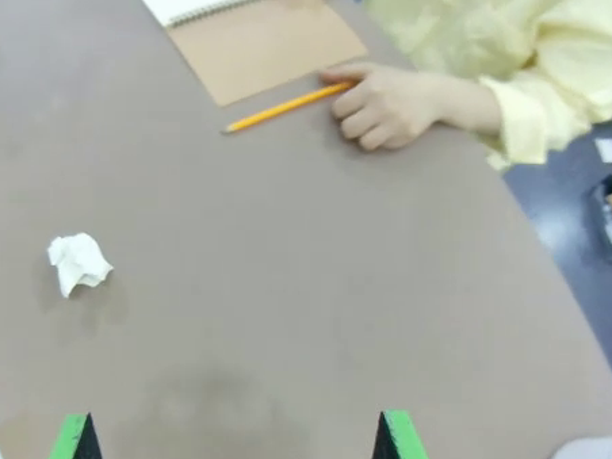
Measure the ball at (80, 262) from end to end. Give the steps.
Physical span ≈ 4.7 cm
Edge pixels: (70, 236), (89, 285)
Apparent span = √((89 − 70)² + (285 − 236)²) = 53 px
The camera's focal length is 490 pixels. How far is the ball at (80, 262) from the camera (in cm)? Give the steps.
Distance from the camera = focal length × physical span ÷ apparent span = 490 × 4.7 ÷ 53 = 43.5 cm
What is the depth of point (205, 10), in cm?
53.3
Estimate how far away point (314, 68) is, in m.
0.525
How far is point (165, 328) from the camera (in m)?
0.429
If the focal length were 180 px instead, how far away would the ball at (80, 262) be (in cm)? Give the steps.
Distance from the camera = focal length × physical span ÷ apparent span = 180 × 4.7 ÷ 53 = 16.0 cm
